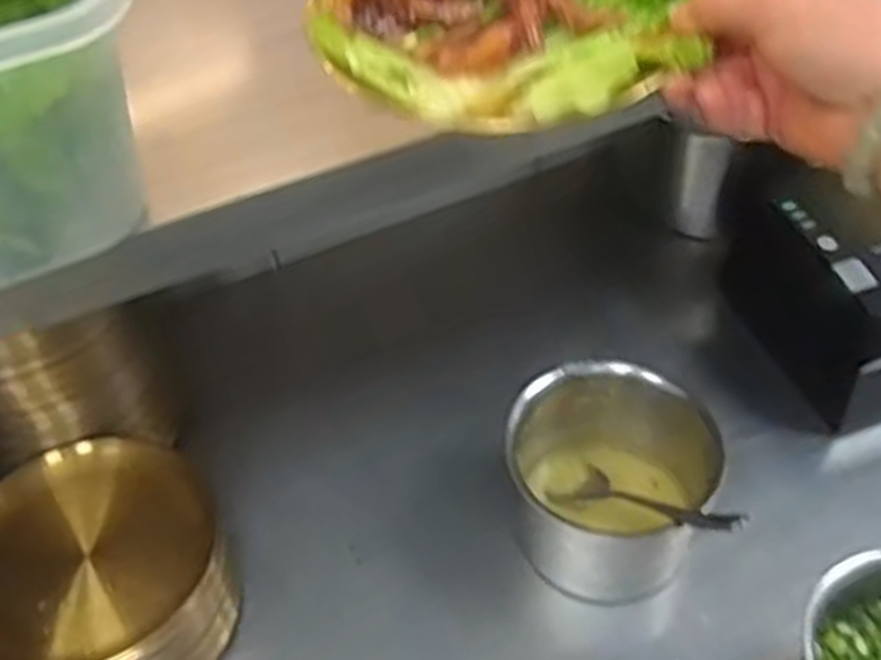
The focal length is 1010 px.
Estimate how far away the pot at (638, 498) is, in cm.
66.0
